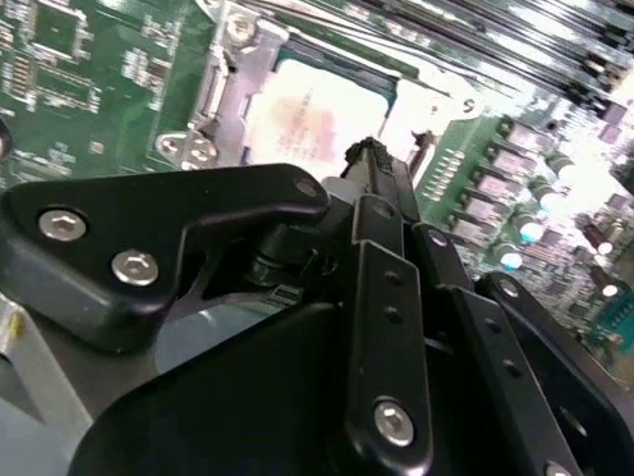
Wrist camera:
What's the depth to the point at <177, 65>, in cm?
17.4 cm
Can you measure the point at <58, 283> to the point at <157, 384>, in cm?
1.9 cm
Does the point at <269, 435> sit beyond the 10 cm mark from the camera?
No
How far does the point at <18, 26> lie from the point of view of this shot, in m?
0.170 m
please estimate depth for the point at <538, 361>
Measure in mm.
107 mm
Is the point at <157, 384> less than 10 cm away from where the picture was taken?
Yes
